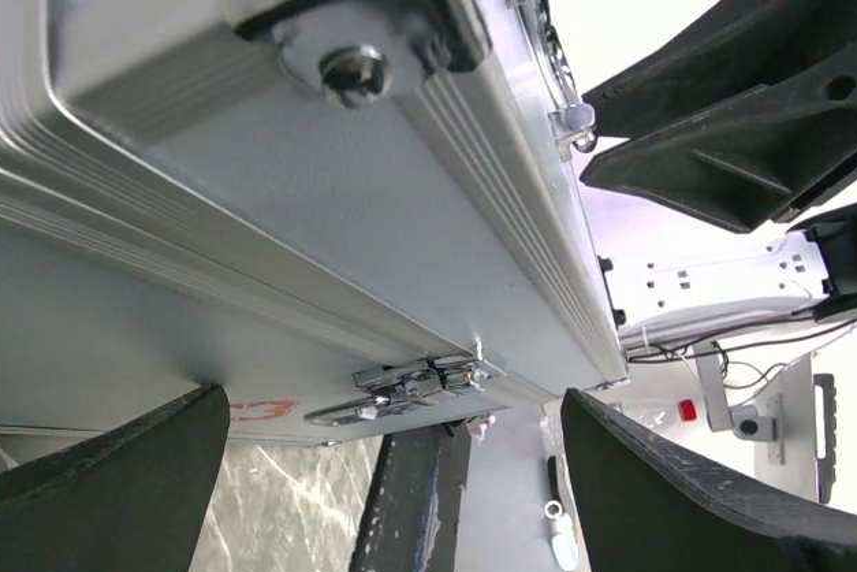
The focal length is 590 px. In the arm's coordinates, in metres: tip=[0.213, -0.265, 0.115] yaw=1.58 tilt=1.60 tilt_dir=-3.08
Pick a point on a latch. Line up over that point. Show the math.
Latch: pixel (418, 387)
Where the gripper would land: (91, 485)
Error right in the picture ≈ 0.022 m
Error up in the picture ≈ 0.021 m
Picture right, in the arm's axes = (cos(yaw), sin(yaw)) = (cos(1.58), sin(1.58)) = (-0.009, 1.000)
Picture up, in the arm's axes = (-sin(yaw), cos(yaw)) = (-1.000, -0.009)
Move = error right · picture right + error up · picture up = 0.022 · (-0.009, 1.000) + 0.021 · (-1.000, -0.009) = (-0.021, 0.022) m
Goal = tip + move = (0.213, -0.265) + (-0.021, 0.022) = (0.192, -0.243) m
Length of the move = √((-0.021)² + 0.022²) = 0.030 m
Lined up before the move (within 0.02 m)? 0.030 ≥ 0.02, so no
